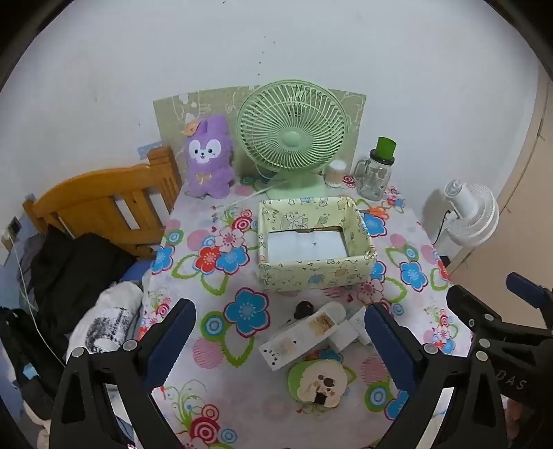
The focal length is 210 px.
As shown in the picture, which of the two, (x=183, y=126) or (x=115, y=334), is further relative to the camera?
(x=183, y=126)

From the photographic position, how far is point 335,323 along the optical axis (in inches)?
11.93

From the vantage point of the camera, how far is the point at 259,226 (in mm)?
369

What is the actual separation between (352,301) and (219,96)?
22.85 inches

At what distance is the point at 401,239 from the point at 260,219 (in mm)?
367

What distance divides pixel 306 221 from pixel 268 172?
274 millimetres

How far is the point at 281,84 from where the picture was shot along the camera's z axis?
288 millimetres

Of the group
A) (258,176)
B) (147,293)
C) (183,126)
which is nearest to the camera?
(147,293)

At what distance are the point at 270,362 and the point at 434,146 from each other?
33.68 inches

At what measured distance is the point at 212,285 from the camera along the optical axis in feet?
1.300

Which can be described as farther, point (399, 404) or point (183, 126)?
point (183, 126)

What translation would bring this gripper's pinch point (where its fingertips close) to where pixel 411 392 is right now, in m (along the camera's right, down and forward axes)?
(0.047, 0.019, -0.081)

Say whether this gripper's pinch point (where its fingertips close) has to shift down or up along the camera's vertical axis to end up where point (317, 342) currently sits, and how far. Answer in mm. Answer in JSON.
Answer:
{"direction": "down", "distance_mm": 114}

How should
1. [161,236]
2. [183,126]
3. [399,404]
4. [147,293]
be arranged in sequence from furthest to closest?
1. [161,236]
2. [183,126]
3. [147,293]
4. [399,404]

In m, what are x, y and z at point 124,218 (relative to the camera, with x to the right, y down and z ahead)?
(-0.622, -0.091, 0.693)

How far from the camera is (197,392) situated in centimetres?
26.2

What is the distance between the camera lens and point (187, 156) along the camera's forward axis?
50.9cm

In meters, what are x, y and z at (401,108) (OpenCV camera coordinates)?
(0.382, -0.412, 0.483)

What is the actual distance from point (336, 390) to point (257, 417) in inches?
5.10

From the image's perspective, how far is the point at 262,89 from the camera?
0.302m

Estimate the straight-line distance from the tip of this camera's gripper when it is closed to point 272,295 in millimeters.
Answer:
266

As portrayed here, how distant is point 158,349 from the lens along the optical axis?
0.205 feet

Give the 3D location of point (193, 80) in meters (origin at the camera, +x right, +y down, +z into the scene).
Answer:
(-0.219, -0.411, 0.396)

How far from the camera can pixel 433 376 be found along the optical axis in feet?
0.143

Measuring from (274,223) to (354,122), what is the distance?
0.401 metres

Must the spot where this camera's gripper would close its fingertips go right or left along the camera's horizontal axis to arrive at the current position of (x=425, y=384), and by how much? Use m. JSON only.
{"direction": "right", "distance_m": 0.045}

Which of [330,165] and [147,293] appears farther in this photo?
[330,165]
